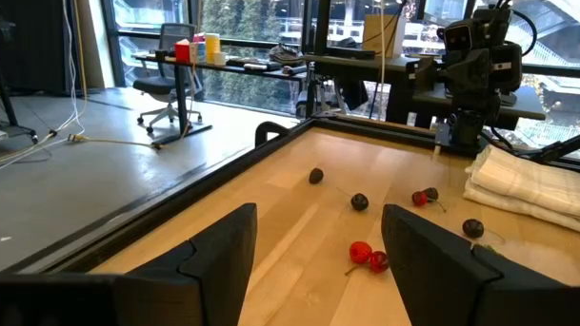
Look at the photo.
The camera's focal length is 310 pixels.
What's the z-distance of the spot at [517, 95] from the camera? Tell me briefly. The depth is 3.3 feet.
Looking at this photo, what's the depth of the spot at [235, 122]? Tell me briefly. It's about 11.5 feet away.
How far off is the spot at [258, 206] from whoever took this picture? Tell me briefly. It's about 1.4 feet away.
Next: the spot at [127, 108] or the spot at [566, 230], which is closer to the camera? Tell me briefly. It's the spot at [566, 230].
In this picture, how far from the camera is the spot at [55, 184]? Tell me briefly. Somewhere near 6.9 feet.
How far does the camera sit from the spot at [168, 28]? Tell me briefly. 9.5 feet from the camera.
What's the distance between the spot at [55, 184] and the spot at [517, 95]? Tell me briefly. Just about 8.6 feet.
